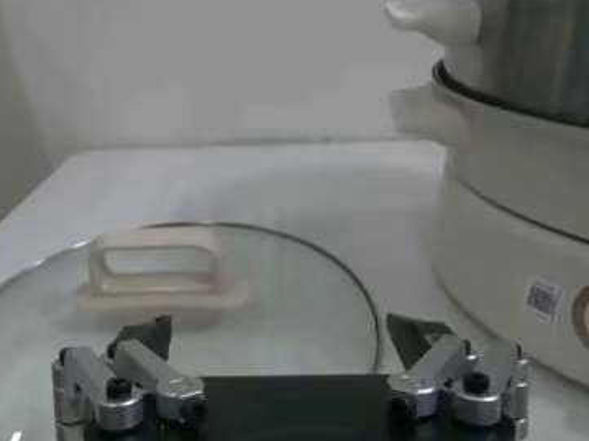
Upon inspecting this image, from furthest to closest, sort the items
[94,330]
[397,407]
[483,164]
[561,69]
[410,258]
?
[410,258], [94,330], [483,164], [561,69], [397,407]

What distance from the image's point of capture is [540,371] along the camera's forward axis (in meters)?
0.323

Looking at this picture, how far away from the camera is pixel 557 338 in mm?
299

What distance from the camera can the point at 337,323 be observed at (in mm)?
361

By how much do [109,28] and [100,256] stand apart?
40.6 centimetres

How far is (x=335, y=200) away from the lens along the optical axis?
533 millimetres

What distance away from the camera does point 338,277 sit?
1.338ft

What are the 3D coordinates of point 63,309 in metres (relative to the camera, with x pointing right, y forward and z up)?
(-0.167, 0.379, -0.064)

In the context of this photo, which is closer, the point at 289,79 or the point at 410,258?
the point at 410,258

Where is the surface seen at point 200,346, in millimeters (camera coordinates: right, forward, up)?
(-60, 344, -80)

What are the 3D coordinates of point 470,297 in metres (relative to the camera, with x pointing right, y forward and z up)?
(0.109, 0.347, -0.048)

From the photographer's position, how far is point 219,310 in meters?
0.376

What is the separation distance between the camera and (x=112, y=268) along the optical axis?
0.344 meters

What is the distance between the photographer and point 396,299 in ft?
1.278

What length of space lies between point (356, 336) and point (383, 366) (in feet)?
0.102

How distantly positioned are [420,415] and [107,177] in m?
0.521

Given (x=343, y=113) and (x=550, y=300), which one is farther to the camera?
(x=343, y=113)

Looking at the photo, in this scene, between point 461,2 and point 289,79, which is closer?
point 461,2

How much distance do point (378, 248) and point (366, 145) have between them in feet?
0.840

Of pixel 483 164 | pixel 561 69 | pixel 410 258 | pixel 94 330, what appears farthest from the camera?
pixel 410 258

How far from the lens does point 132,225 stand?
0.495 meters

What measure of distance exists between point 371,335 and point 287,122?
0.387m

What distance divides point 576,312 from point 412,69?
42.9cm
